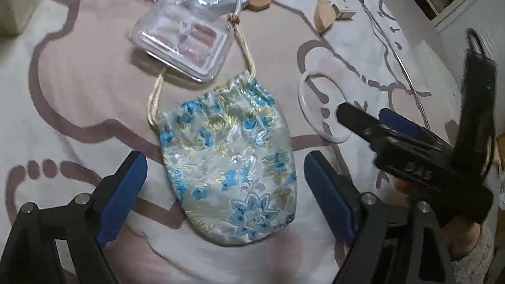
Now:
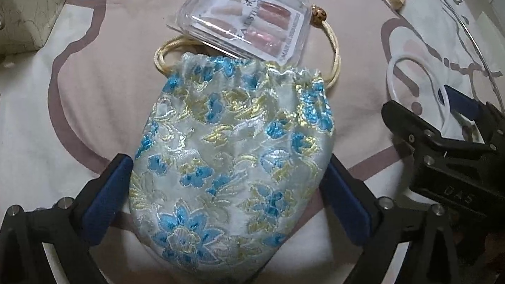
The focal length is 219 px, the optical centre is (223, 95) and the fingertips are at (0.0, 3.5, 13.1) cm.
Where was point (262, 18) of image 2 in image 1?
[193, 37]
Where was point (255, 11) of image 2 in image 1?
[189, 31]
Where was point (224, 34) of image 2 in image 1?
[164, 48]
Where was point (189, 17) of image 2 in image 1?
[140, 32]
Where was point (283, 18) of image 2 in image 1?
[209, 38]
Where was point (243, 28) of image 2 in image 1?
[178, 44]
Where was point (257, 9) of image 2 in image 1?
[190, 29]
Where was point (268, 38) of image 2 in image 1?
[196, 53]
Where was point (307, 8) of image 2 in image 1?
[230, 30]
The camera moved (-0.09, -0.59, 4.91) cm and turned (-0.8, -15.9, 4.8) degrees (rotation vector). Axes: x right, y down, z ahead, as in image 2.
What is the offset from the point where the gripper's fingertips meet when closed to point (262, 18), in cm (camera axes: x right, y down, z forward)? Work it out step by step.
In image 1: (193, 37)
Lens distortion: too large to triangulate
Depth by eye ≈ 13.1 cm
Right of the camera ≈ 2.5 cm
Down from the camera ≈ -4.8 cm
Offset = (right, down, depth) - fingertips = (2.5, -4.8, 13.1) - (0.0, 3.5, 13.1) = (2.5, -8.3, 0.0) cm
Between the fingers? no
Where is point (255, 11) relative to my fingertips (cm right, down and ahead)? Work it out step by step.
In image 1: (189, 31)
Lens distortion: too large to triangulate
Depth by eye ≈ 13.3 cm
Right of the camera ≈ 2.1 cm
Down from the camera ≈ -5.4 cm
Offset = (right, down, depth) - fingertips = (2.1, -5.4, 13.3) - (0.0, 3.5, 13.1) = (2.1, -8.9, 0.2) cm
Between the fingers? no
